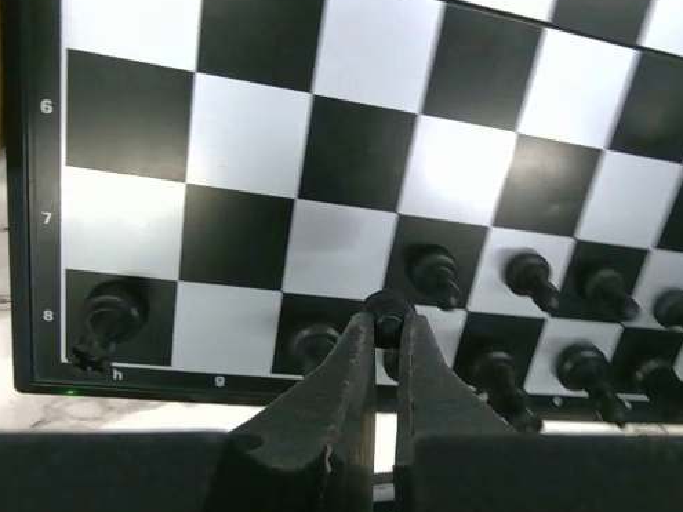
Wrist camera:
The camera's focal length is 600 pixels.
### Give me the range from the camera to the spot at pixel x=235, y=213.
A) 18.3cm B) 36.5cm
A

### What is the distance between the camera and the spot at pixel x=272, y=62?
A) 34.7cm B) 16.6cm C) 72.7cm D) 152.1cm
B

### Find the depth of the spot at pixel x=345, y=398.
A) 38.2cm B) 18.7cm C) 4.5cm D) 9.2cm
D

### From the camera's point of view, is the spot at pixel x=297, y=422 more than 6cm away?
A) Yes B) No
A

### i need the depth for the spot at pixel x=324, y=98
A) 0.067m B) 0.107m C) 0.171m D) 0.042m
C

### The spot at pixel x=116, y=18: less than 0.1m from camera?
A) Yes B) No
B

